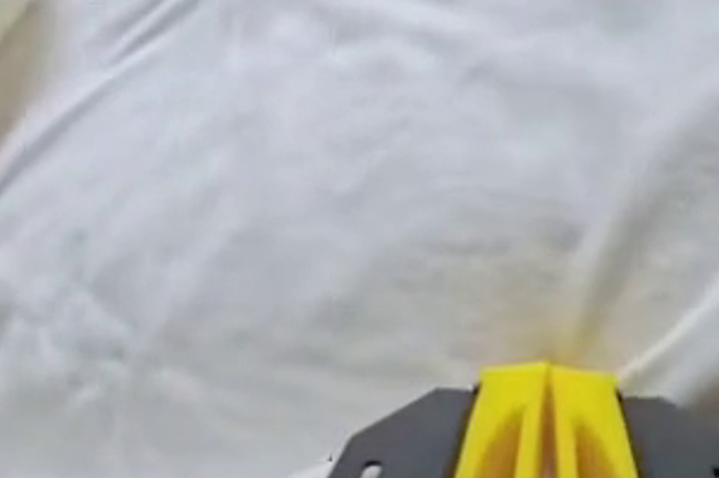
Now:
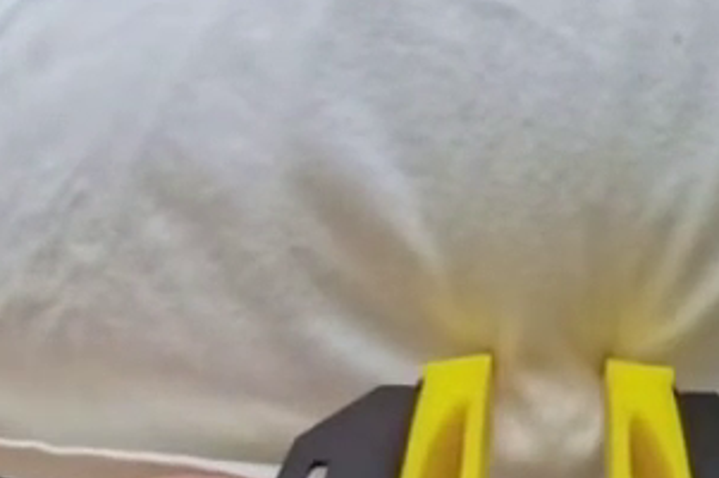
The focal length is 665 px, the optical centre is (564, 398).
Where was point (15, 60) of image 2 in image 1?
[11, 212]
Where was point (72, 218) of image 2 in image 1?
[52, 383]
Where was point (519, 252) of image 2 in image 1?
hidden
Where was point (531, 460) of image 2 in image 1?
out of view
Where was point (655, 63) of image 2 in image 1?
[538, 298]
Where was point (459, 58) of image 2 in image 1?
[367, 282]
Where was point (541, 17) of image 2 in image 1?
[441, 244]
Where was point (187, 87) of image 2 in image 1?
[146, 278]
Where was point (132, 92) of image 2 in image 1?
[102, 272]
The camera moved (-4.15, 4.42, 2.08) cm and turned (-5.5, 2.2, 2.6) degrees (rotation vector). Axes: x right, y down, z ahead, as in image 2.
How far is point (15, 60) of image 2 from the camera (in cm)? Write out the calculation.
Match in image 1: (11, 212)
Lens distortion: too large to triangulate
Depth by eye ~ 20.3 cm
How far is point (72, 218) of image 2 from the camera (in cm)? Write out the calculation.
Match in image 1: (52, 383)
Lens distortion: too large to triangulate
Depth by eye ~ 18.6 cm
